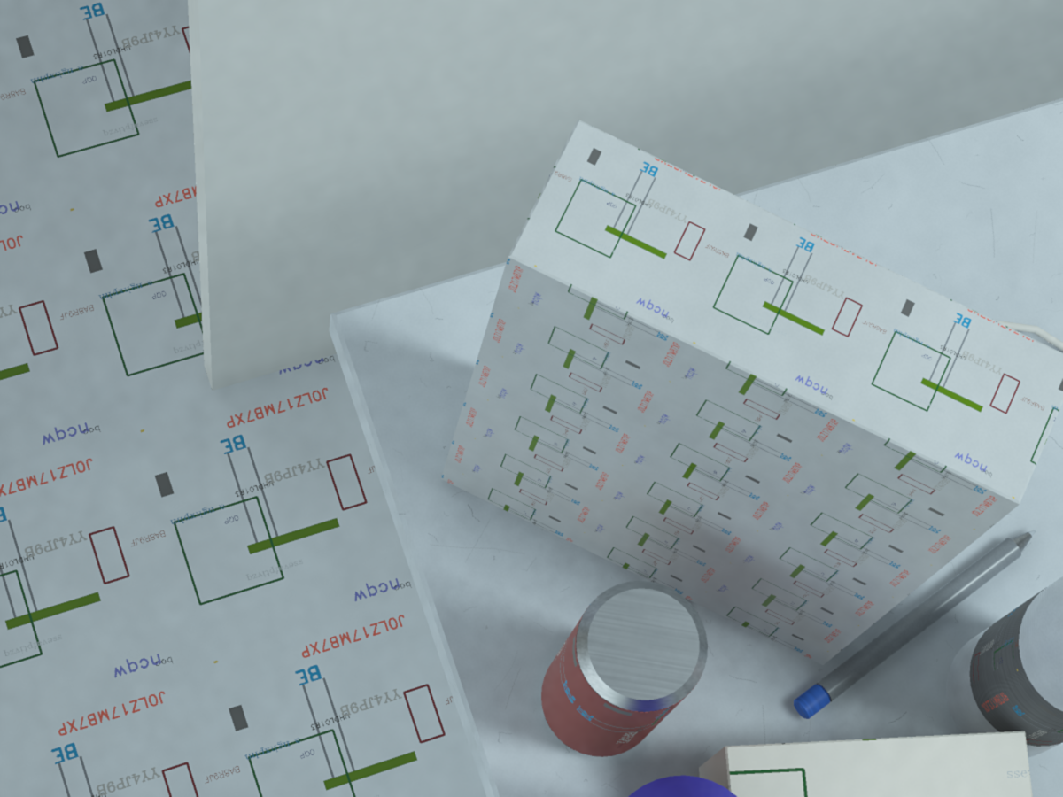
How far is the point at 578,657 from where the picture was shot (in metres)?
1.032

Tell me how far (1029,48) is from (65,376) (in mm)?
724

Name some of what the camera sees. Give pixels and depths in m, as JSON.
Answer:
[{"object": "can", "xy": [624, 668], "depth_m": 1.029}, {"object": "pen", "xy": [911, 625], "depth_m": 1.175}]

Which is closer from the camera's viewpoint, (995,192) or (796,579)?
(796,579)

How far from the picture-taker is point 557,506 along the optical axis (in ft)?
3.725

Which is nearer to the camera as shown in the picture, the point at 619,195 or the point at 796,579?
the point at 619,195

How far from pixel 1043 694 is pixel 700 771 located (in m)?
0.169

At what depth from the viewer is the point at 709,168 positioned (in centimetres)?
179.2

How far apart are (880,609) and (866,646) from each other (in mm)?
117

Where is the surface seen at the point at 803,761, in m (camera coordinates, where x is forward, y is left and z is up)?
(1.095, -0.114, -0.153)

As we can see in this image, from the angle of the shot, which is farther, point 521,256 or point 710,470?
point 710,470

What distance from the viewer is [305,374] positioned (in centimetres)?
191.0

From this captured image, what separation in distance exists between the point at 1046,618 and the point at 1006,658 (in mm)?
49

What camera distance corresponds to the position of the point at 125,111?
195.2cm

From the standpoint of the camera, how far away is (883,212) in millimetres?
1240

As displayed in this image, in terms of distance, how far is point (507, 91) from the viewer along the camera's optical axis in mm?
1514

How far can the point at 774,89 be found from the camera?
167.7 cm

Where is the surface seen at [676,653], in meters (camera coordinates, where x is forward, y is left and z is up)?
(1.033, -0.058, -0.101)
